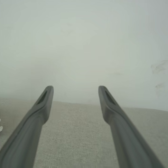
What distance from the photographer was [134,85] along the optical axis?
0.569m

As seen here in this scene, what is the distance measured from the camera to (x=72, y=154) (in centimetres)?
22.6

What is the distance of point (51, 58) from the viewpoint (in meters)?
0.543

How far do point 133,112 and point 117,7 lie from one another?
410mm

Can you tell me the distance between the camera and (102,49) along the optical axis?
1.703 ft

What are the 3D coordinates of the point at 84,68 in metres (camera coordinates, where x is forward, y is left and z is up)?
(0.554, 0.000, 0.077)

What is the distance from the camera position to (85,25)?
1.600 feet

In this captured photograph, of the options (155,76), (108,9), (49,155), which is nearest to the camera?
(49,155)

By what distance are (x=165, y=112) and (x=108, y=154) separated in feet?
0.972

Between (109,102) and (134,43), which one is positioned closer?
(109,102)

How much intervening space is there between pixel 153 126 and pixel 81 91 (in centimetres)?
34.9

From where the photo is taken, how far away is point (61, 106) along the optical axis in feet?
1.320

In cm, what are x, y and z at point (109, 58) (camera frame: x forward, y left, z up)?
(53.2, -11.5, 11.7)

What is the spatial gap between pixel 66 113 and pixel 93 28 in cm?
37.2

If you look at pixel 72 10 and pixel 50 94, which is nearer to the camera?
pixel 50 94

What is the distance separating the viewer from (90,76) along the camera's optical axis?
0.566m

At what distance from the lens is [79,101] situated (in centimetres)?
61.8

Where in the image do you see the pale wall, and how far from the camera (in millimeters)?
(75, 35), 503 millimeters
